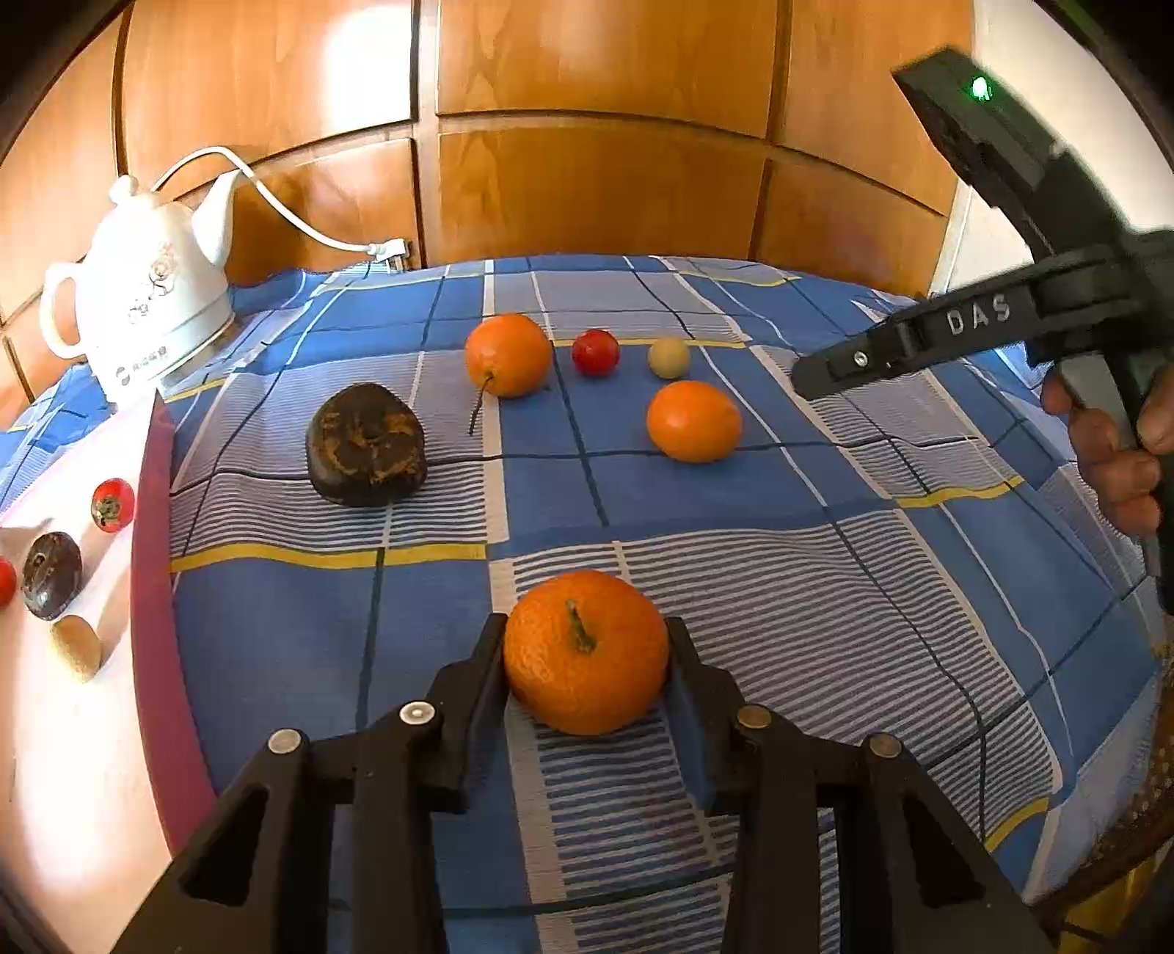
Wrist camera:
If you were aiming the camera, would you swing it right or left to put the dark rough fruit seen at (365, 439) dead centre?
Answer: left
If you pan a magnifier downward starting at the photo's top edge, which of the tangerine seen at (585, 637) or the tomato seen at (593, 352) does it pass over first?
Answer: the tomato
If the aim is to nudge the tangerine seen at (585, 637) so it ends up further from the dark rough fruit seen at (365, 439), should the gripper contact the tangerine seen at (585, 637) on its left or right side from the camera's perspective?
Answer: left
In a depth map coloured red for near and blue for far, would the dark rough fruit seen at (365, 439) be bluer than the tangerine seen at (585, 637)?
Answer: yes
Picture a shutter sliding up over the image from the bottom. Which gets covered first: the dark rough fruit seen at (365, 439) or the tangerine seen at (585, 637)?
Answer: the tangerine
